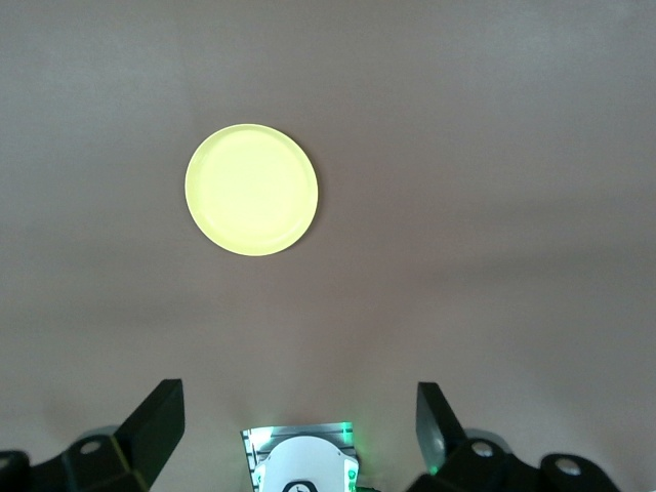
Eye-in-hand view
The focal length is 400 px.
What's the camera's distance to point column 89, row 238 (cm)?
59.4 centimeters
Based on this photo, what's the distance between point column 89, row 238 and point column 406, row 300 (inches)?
19.4 inches
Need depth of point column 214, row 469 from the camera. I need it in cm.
73.1 centimeters
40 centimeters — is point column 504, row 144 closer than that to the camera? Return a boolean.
false
